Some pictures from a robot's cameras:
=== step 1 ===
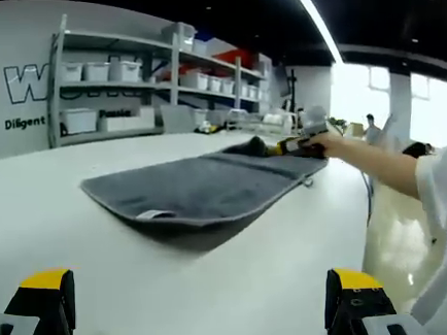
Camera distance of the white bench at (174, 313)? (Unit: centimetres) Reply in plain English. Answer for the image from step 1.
13.4 centimeters, roughly.

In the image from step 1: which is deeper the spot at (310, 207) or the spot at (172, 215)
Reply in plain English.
That would be the spot at (310, 207).

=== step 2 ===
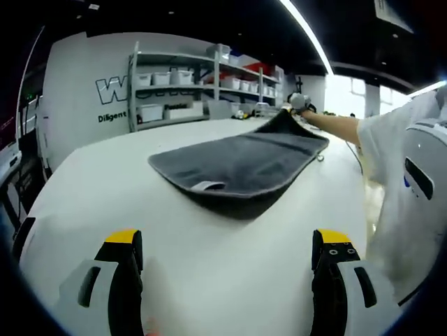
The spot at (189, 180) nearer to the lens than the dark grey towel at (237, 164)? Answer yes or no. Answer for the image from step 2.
Yes

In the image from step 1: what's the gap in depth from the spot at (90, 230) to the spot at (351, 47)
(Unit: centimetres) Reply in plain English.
About 413.4 centimeters further away.

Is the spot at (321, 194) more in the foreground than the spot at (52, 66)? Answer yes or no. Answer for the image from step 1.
Yes

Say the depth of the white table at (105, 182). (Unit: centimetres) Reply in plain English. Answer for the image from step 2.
I'd estimate 24.9 centimeters.

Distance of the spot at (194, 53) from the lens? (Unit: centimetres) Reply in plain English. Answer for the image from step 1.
Maybe 289.3 centimeters.

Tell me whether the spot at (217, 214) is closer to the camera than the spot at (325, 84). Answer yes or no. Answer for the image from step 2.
Yes

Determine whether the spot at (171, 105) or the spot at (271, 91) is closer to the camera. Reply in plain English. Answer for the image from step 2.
The nearer one is the spot at (171, 105).

